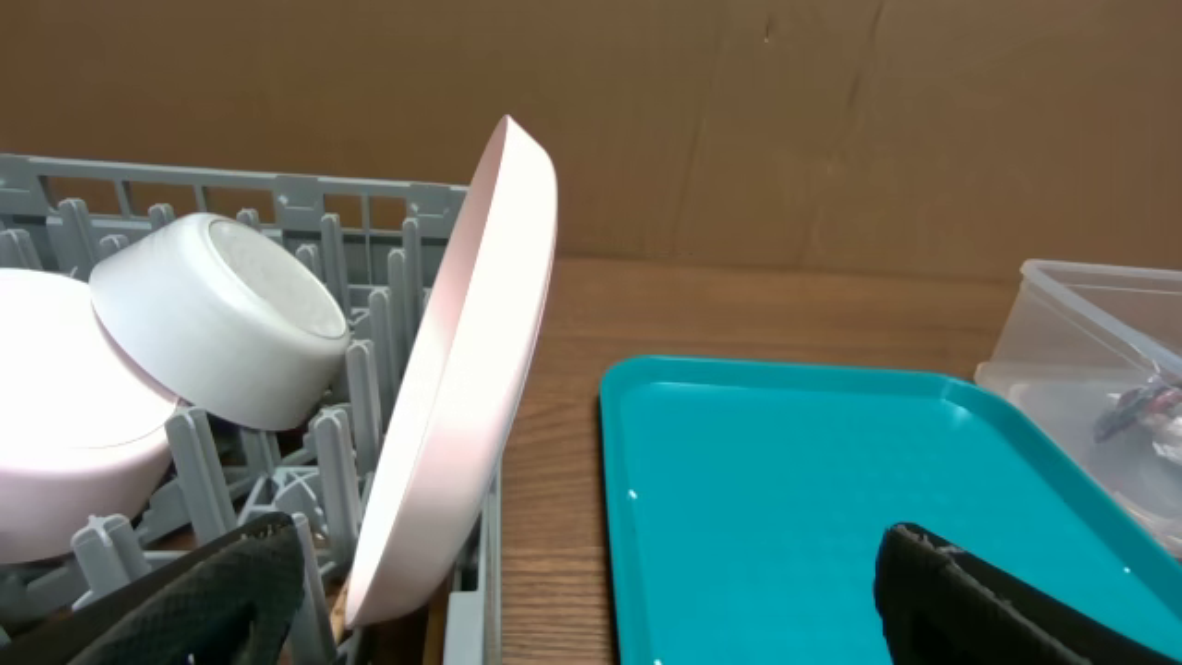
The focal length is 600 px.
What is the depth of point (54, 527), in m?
0.214
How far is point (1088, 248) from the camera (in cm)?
68.2
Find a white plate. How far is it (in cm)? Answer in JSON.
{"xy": [482, 320], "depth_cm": 14.2}
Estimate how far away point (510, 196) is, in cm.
15.7
